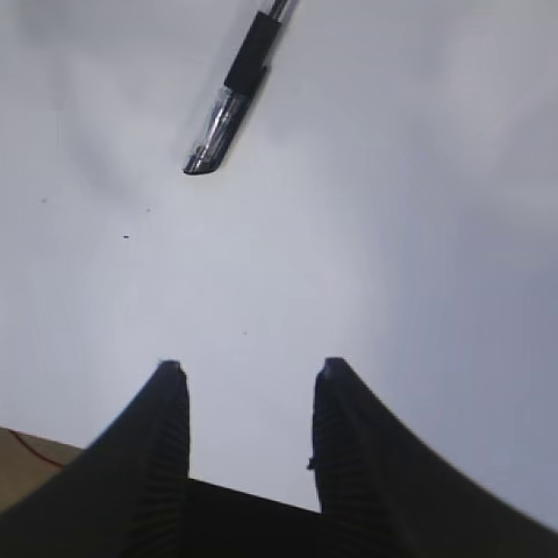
For the TCP to aim directly at the pen @ [248, 70], the required in-plane correction is 0.3cm to the right and 4.8cm up.
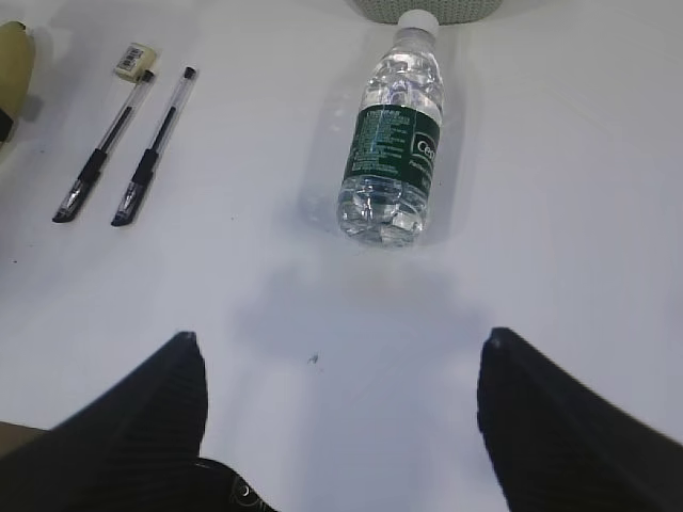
For the TCP to aim directly at the white cap @ [416, 18], the required in-plane correction is 6.4cm to the right and 5.9cm up.
